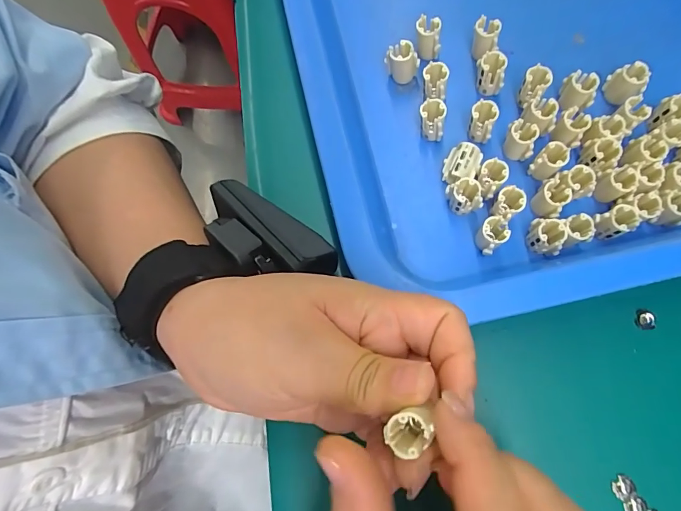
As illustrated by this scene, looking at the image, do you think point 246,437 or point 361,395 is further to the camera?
point 246,437

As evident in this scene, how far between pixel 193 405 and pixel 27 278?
0.120 m

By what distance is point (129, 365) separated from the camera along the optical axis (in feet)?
0.606

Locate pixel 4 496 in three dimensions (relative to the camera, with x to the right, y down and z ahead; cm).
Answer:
(-11.7, 8.5, 15.5)

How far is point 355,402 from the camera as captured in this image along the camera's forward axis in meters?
0.144

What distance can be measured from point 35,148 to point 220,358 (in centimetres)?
17.4

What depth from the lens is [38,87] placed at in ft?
0.756

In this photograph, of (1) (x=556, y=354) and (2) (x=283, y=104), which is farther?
(2) (x=283, y=104)

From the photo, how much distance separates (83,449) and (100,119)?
0.582ft

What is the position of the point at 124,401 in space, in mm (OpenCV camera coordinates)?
(-96, 66, 194)

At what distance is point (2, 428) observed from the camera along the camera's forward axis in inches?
6.11

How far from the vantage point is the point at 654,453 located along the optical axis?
0.591 ft

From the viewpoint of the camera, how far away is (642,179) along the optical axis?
0.639 ft

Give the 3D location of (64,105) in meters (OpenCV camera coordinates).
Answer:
(-0.149, -0.082, 0.240)

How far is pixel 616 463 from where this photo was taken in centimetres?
18.1

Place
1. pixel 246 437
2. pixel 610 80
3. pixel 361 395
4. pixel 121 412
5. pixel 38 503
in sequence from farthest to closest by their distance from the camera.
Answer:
1. pixel 246 437
2. pixel 610 80
3. pixel 121 412
4. pixel 38 503
5. pixel 361 395

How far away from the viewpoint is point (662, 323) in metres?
0.197

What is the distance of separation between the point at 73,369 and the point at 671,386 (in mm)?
271

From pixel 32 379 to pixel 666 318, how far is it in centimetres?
28.4

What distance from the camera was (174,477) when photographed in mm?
242

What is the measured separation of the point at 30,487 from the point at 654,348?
0.920 ft

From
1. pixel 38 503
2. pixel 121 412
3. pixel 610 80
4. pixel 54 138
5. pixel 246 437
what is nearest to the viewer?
pixel 38 503
